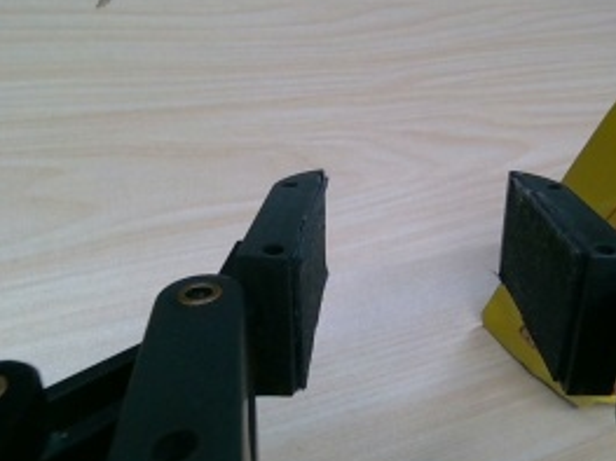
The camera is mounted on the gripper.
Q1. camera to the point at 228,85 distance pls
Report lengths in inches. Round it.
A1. In camera coordinates, the point at 228,85 has a depth of 10 inches.

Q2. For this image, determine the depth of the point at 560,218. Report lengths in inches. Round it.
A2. From where the picture was taken, the point at 560,218 is about 3 inches away.

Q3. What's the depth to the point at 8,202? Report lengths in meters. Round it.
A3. The camera is separated from the point at 8,202 by 0.20 meters.

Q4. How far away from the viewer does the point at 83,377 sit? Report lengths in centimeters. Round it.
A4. The distance between the lens and the point at 83,377 is 7 centimeters.

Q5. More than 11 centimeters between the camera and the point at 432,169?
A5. Yes.

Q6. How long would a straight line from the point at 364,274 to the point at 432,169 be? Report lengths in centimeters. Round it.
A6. The point at 364,274 and the point at 432,169 sit about 7 centimeters from each other.

